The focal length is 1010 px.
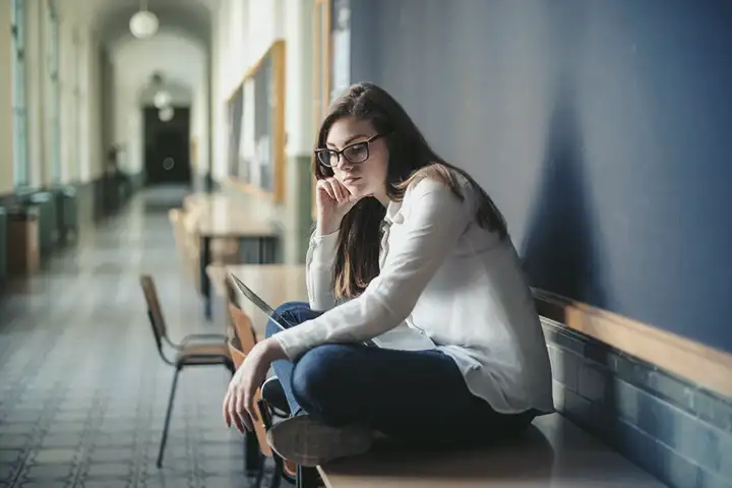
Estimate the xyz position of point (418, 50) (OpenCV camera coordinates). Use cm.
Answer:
(19, -70, 368)

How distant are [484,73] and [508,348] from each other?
43.1 inches

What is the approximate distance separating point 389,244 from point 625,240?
0.53m

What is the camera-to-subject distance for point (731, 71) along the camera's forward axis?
5.37 ft

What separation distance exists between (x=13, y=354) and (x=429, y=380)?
16.2ft

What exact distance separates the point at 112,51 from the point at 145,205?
3.96 metres

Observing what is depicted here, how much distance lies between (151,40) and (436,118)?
2163 centimetres

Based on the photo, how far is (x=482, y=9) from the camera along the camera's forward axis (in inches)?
115

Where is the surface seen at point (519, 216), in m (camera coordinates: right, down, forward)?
(0.40, -0.07, 2.65)

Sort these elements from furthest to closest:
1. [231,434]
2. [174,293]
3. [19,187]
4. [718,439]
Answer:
[19,187] → [174,293] → [231,434] → [718,439]

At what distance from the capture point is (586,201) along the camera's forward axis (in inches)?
87.3

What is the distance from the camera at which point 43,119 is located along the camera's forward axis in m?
12.6

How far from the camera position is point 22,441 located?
433 centimetres

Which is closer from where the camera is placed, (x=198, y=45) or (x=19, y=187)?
(x=19, y=187)

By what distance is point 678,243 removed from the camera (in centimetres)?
182

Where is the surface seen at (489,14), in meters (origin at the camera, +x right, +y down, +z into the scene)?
(0.35, -0.65, 2.85)

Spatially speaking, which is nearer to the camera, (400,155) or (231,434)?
(400,155)

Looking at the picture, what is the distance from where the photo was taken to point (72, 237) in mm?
15273

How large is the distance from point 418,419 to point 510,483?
0.79ft

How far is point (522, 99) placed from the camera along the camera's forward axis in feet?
8.48

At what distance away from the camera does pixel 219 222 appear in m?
8.79

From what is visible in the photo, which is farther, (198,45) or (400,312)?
(198,45)

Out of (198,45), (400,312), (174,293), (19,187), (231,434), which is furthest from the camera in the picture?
(198,45)
